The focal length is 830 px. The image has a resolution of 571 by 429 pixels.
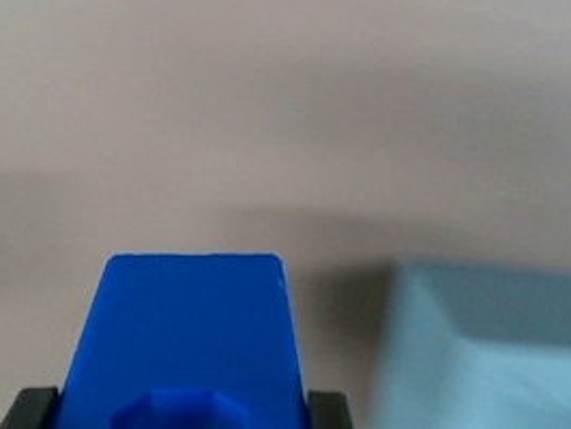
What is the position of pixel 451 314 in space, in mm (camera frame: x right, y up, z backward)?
(59, -35, -305)

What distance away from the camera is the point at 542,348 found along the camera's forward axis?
0.296m

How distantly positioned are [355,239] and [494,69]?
0.092 m

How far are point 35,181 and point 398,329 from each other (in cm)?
15.9

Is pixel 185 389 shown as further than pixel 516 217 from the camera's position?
No

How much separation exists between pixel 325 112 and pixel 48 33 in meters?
0.115

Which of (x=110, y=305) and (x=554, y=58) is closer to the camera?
(x=110, y=305)

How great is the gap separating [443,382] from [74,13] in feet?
0.635

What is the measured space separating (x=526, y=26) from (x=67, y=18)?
18.5cm

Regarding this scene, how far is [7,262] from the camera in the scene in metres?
0.342

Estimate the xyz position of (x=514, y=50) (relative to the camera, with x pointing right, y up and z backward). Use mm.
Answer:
(94, 68, -341)

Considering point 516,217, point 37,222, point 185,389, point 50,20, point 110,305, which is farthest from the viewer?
point 516,217

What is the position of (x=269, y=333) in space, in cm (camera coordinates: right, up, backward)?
(-0.4, -2.6, -18.4)

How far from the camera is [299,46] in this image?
328 millimetres

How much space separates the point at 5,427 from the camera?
0.134 meters

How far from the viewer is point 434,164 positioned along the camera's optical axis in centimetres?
35.2

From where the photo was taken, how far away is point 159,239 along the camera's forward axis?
34.7 centimetres

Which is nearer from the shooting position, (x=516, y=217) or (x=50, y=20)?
(x=50, y=20)

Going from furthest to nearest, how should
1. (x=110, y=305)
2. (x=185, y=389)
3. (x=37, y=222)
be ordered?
1. (x=37, y=222)
2. (x=110, y=305)
3. (x=185, y=389)

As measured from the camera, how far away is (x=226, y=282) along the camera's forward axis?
8.13 inches

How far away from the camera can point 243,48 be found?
0.326m

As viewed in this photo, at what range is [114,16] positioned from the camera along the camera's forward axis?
0.315 metres

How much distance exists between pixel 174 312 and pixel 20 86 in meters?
0.167
